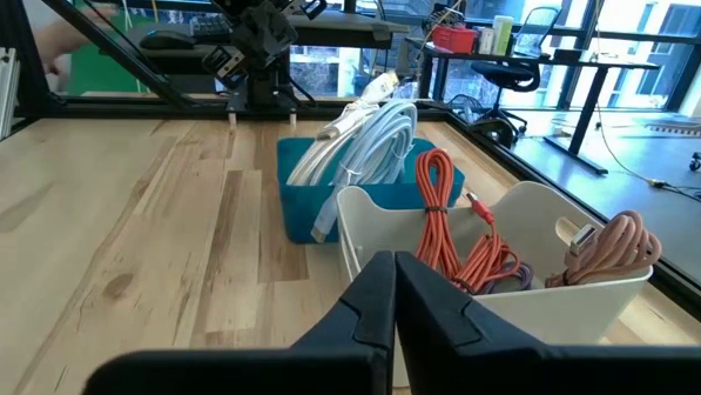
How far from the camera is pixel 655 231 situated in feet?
7.239

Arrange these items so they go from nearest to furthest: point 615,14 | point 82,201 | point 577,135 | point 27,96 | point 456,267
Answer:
1. point 456,267
2. point 82,201
3. point 27,96
4. point 577,135
5. point 615,14

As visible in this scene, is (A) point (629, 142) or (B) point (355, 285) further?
(A) point (629, 142)

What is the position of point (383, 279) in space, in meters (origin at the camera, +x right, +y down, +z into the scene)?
(0.007, 0.018, 0.084)

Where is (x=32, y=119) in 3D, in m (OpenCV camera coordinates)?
(-0.524, -0.129, 0.637)

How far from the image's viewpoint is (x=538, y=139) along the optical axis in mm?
3582

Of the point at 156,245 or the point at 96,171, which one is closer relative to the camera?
the point at 156,245

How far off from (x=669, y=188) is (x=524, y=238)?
3.278m

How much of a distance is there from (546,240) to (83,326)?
1.227 feet

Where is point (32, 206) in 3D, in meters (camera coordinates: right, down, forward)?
(-0.335, 0.009, 0.407)

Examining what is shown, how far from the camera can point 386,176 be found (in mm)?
369

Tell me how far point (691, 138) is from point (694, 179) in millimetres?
1326

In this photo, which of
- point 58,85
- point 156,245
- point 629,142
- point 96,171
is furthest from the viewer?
point 629,142

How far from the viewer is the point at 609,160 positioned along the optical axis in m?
3.196

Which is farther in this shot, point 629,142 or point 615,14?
point 615,14

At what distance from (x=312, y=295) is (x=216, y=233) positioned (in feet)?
0.436

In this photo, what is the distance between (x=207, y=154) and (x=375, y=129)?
0.320 metres

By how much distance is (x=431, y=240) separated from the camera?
0.310 m

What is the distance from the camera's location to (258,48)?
478mm

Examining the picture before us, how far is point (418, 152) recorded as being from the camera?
479 mm

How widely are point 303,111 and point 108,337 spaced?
21.10 inches

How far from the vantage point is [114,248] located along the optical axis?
1.164 feet

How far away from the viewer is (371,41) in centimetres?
108.1
